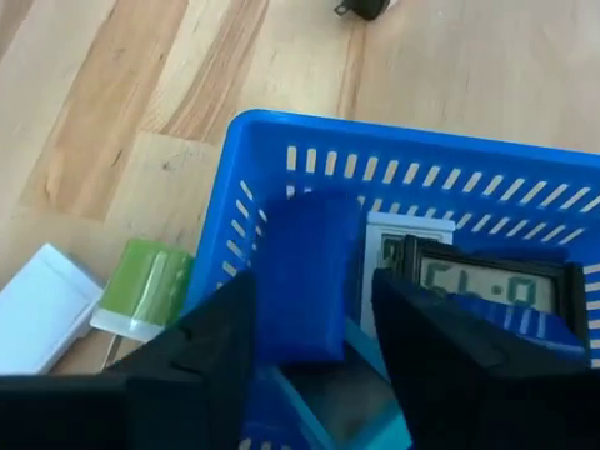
**Question:** How far forward, along the gripper's axis, is the white block at column 18, row 326 from the tips of the jaws, in centimetres? Format: JSON
**Answer:** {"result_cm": 3.3}

**Question:** If the jaws kept going straight ahead, would they pass within 4 centimetres of the digit display at column 474, row 286? Format: JSON
**Answer:** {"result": false}

**Question:** Looking at the wrist feed, should the fingers be moved up or down to point at the white block at column 18, row 326? Format: JSON
**Answer:** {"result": "down"}

**Question:** Operator check: the white block at column 18, row 326 left or right of TCP? Format: JSON
**Answer:** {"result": "left"}

**Question:** Is the dark blue block at column 316, row 270 within a radius of 2 centimetres around the gripper fingertips? Format: JSON
**Answer:** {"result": false}

**Question:** How much approach distance remains between the fingertips and the digit display at column 474, row 286, in centimetres? Format: JSON
**Answer:** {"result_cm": 2.9}

